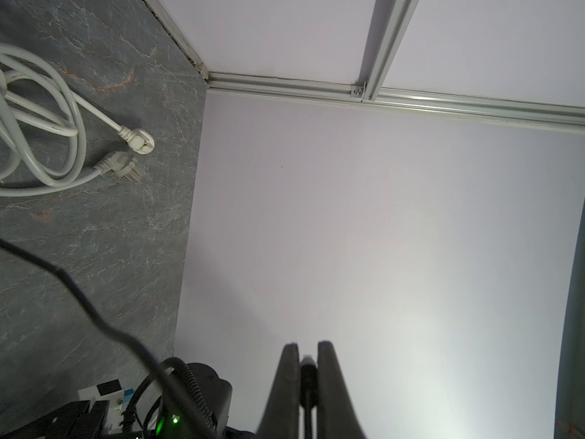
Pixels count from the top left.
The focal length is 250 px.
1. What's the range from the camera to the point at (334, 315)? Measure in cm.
approximately 63.1 centimeters
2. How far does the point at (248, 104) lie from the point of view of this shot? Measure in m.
approximately 0.643 meters
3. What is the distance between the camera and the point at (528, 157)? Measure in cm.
approximately 57.5 centimeters
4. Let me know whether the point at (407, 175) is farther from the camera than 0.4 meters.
yes
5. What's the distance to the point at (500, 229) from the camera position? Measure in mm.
approximately 586 millimeters
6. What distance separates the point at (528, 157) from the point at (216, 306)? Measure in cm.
approximately 85.4 centimeters
